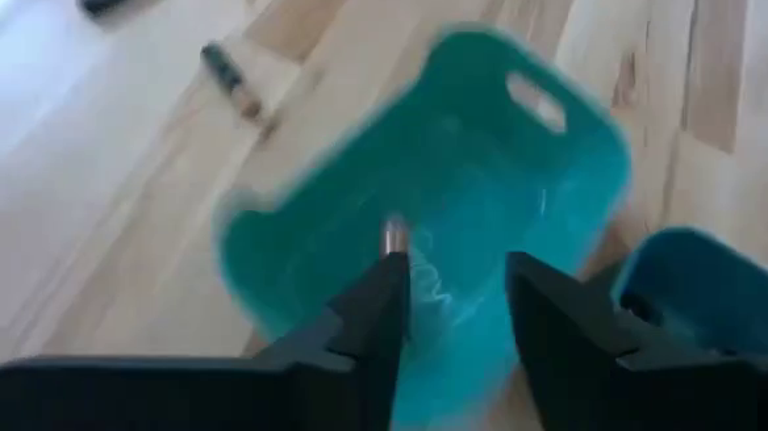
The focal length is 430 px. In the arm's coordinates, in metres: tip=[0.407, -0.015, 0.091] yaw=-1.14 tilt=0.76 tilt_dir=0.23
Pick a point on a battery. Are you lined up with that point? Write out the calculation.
Battery: pixel (393, 235)
Going straight down, the gripper lands at: (407, 320)
Error right in the image ~ -0.008 m
Error up in the image ~ 0.040 m
Image right, in the arm's axes = (cos(yaw), sin(yaw)) = (cos(-1.14), sin(-1.14)) = (0.418, -0.909)
Image up, in the arm's axes = (-sin(yaw), cos(yaw)) = (0.909, 0.418)
Move = error right * image right + error up * image up = -0.008 * (0.418, -0.909) + 0.040 * (0.909, 0.418) = (0.033, 0.024) m
Target = tip + move = (0.407, -0.015) + (0.033, 0.024) = (0.440, 0.009) m
Length of the move = sqrt(0.033**2 + 0.024**2) = 0.041 m
Lined up (within 0.02 m)? 0.041 >= 0.02, so no
